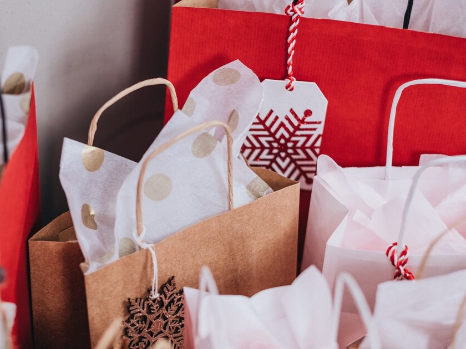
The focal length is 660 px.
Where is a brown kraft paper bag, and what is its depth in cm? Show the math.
Position in the image: (212, 245)
Edges: (88, 301), (298, 213)
Apparent span = √((298 − 88)² + (301 − 213)²) = 228 px
Physical span ≈ 20.8 cm
Depth = focal length × physical span ÷ apparent span = 660 × 20.8 ÷ 228 = 60.2 cm
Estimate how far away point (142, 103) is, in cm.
82.0
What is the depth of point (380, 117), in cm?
69.6
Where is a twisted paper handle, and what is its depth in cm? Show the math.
Position in the image: (125, 93)
Edges: (89, 123), (169, 81)
Apparent span = √((169 − 89)² + (123 − 81)²) = 90 px
Physical span ≈ 8.2 cm
Depth = focal length × physical span ÷ apparent span = 660 × 8.2 ÷ 90 = 60.1 cm
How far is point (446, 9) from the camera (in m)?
0.668
